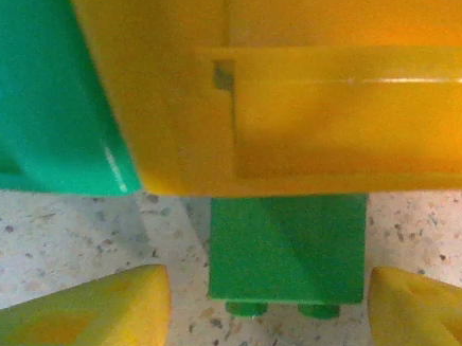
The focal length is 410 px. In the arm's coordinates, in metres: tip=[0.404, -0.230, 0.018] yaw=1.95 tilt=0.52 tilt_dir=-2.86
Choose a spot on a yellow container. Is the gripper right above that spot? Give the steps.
Yellow container: at (308, 38)
Where the gripper would land: (268, 289)
Gap right in the image: about 0.009 m
Gap up in the image: about 0.057 m
Image right, in the arm's axes = (cos(yaw), sin(yaw)) = (cos(1.95), sin(1.95)) = (-0.370, 0.929)
Image up, in the arm's axes = (-sin(yaw), cos(yaw)) = (-0.929, -0.370)
Move = gap right * image right + gap up * image up = 0.009 * (-0.370, 0.929) + 0.057 * (-0.929, -0.370) = (-0.056, -0.013) m
Goal = tip + move = (0.404, -0.230) + (-0.056, -0.013) = (0.348, -0.243) m
Length of the move = sqrt((-0.056)^2 + (-0.013)^2) = 0.057 m
Lined up (within 0.02 m)? 0.057 >= 0.02, so no
